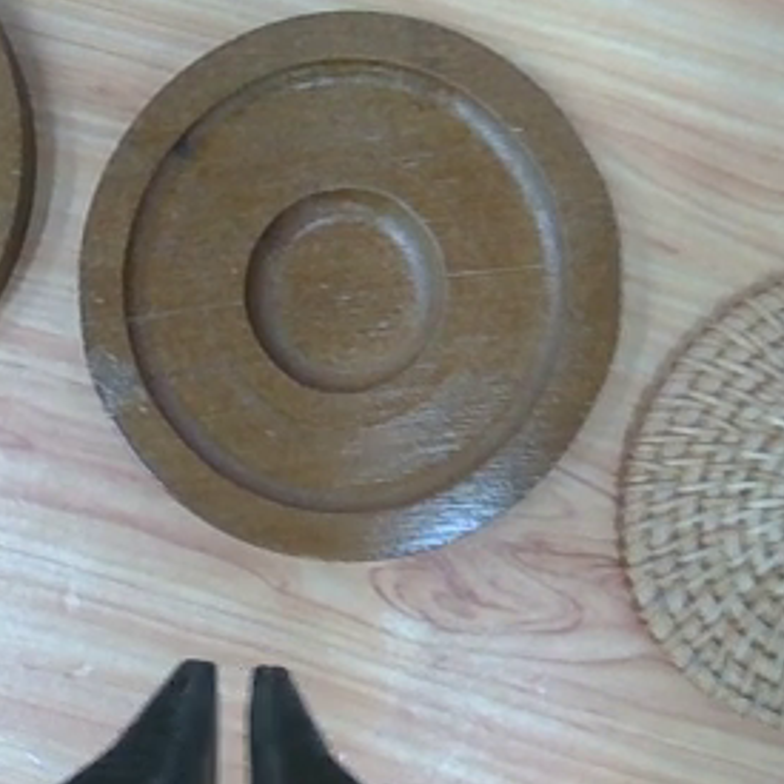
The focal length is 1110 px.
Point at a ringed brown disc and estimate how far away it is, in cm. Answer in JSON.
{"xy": [349, 269], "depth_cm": 22.7}
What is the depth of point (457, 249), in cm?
22.4
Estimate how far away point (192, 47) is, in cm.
22.8
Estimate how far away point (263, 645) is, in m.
0.244
